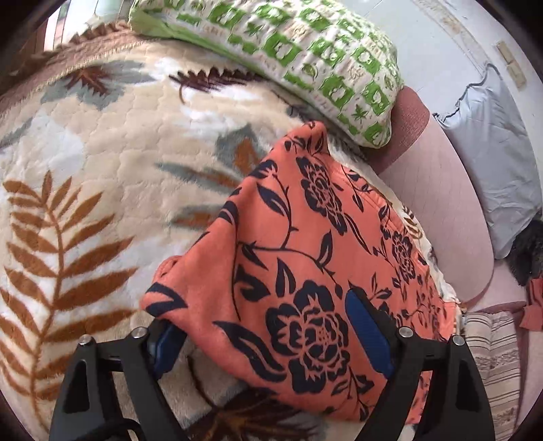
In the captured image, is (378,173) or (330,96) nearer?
(330,96)

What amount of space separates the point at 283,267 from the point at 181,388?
101 millimetres

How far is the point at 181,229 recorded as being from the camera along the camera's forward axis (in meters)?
0.13

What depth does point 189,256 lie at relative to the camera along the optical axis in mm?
91

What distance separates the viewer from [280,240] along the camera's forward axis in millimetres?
134

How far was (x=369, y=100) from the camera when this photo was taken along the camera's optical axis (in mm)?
228

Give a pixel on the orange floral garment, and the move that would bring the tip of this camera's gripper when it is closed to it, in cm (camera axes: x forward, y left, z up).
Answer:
(305, 244), offset (1.4, -2.5, 2.7)

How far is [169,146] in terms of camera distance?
146 millimetres

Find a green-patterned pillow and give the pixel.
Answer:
[305,51]

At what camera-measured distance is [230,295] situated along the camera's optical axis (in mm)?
95

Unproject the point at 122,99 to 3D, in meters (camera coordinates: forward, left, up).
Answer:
(0.135, 0.149, 0.134)

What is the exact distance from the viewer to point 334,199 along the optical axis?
205 mm

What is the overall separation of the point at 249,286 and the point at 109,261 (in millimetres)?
85

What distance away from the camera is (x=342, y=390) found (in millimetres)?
110

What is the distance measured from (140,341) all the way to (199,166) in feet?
0.44

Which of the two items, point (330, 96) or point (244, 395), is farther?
point (330, 96)

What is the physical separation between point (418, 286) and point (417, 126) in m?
0.34

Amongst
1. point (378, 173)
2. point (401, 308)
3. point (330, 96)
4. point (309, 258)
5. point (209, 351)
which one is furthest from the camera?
point (378, 173)

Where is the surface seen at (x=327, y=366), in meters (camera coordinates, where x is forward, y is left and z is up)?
(0.112, -0.037, -0.087)
